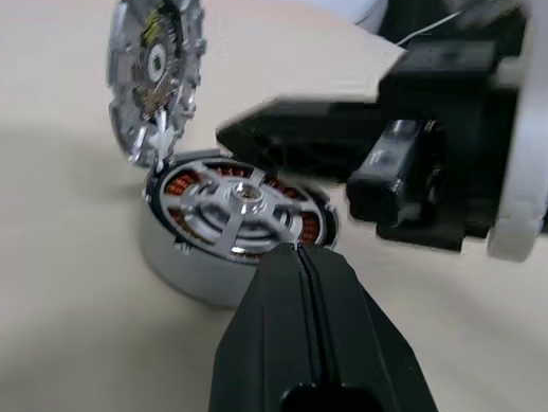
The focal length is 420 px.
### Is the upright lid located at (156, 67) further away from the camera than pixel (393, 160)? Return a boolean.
True

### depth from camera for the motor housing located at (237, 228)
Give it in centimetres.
17.9 centimetres

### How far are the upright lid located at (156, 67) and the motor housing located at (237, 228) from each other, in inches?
2.9 inches

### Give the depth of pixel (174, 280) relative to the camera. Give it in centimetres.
17.7 centimetres

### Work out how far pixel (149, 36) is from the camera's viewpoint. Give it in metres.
0.159 metres

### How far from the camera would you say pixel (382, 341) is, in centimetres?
6.4 centimetres

